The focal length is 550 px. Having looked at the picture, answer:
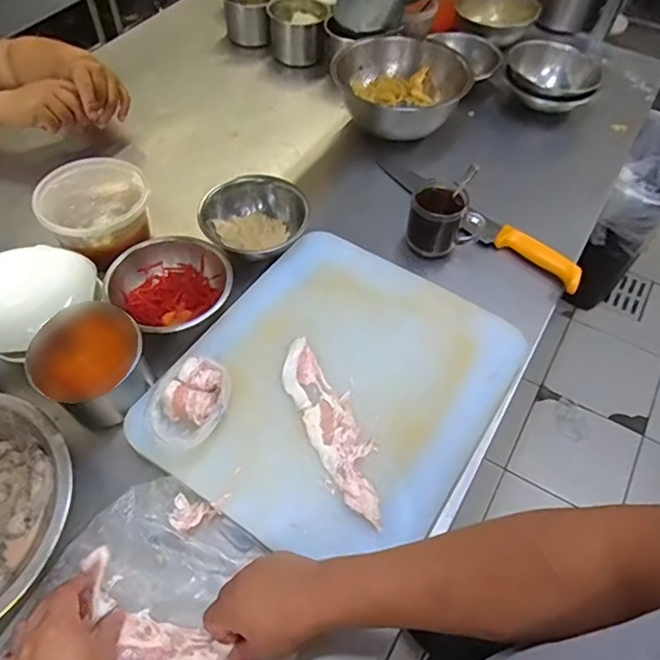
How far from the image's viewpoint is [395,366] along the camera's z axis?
66.1 cm

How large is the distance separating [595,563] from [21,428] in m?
0.56

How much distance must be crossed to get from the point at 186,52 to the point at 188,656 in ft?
3.48

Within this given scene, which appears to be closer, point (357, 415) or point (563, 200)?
point (357, 415)

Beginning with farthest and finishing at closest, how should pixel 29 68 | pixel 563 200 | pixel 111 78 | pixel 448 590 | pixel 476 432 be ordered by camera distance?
pixel 563 200
pixel 29 68
pixel 111 78
pixel 476 432
pixel 448 590

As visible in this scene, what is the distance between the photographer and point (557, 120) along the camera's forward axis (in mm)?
1045

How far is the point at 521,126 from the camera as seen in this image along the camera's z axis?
106.4 cm

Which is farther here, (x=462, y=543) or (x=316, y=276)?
(x=316, y=276)

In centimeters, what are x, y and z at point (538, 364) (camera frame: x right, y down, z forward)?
(67.1, 11.0, 177.3)

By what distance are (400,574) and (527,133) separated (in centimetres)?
92.9

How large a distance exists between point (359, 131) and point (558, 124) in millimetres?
398

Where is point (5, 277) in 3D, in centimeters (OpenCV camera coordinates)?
(-39.7, -6.4, 67.3)

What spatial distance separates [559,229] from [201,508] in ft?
3.30

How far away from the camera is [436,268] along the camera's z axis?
0.82 m

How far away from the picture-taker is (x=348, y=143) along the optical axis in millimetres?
964

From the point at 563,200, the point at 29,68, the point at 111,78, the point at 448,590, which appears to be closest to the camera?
the point at 448,590

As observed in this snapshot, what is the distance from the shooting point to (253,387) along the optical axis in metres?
0.63

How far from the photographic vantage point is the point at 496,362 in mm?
667

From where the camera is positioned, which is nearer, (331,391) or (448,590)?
(448,590)

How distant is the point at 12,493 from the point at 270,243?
45.3 centimetres

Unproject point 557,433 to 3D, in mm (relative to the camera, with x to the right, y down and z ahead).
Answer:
(666, 304, 1614)

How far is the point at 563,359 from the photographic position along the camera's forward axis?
1.80 meters

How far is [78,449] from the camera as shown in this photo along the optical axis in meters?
0.64
